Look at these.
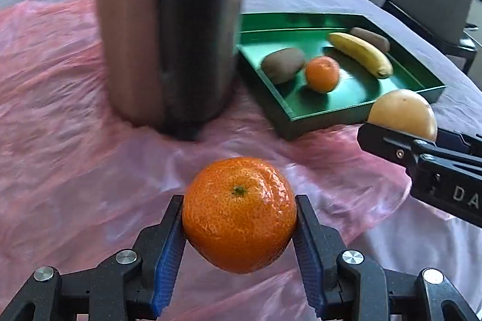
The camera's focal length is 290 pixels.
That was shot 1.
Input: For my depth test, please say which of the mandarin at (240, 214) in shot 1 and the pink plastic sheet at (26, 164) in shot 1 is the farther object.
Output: The pink plastic sheet
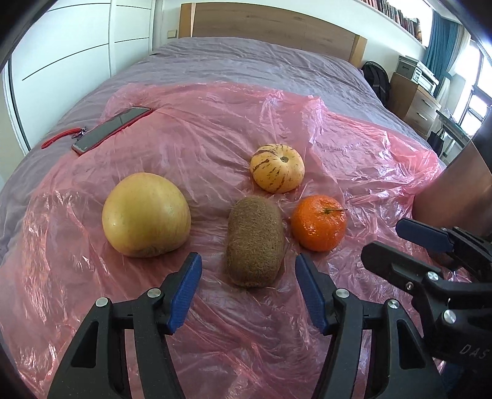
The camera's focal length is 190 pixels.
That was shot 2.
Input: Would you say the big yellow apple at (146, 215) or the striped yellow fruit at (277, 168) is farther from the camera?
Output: The striped yellow fruit
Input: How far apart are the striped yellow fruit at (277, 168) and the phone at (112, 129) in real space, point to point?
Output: 27.9cm
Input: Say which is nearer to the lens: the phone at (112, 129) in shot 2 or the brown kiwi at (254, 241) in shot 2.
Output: The brown kiwi
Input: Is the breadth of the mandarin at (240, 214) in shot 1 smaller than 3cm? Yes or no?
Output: No
